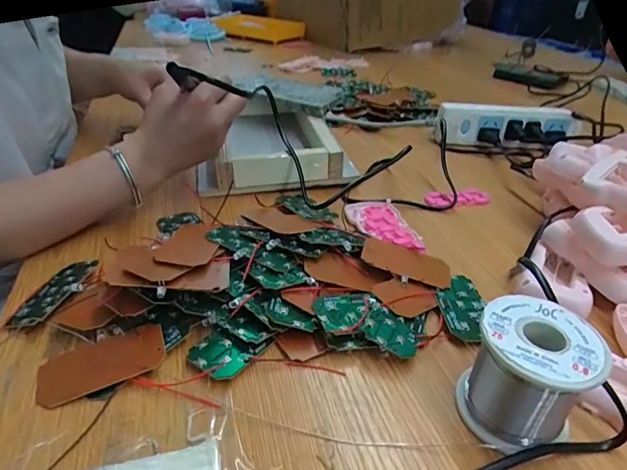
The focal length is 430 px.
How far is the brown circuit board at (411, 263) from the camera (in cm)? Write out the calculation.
Endpoints: (363, 248), (451, 277)
Real size: about 7.7 cm
Size in the image = sqrt((451 - 363)^2 + (277 - 248)^2) = 93 px
Distance from the camera = focal length * real size / size in the image = 430 * 7.7 / 93 = 35.6 cm
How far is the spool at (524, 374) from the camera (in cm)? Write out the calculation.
Endpoints: (563, 307), (493, 447)
Real size: about 8.9 cm
Size in the image = sqrt((563 - 493)^2 + (447 - 307)^2) = 157 px
Distance from the camera = focal length * real size / size in the image = 430 * 8.9 / 157 = 24.4 cm
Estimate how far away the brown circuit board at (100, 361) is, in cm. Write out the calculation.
Endpoints: (36, 388), (163, 339)
Real size: about 8.5 cm
Size in the image = sqrt((163 - 36)^2 + (388 - 339)^2) = 136 px
Distance from the camera = focal length * real size / size in the image = 430 * 8.5 / 136 = 26.9 cm
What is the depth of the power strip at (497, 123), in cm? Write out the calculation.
Endpoints: (436, 123), (578, 130)
Real size: about 20.2 cm
Size in the image = sqrt((578 - 436)^2 + (130 - 123)^2) = 142 px
Distance from the camera = focal length * real size / size in the image = 430 * 20.2 / 142 = 61.2 cm
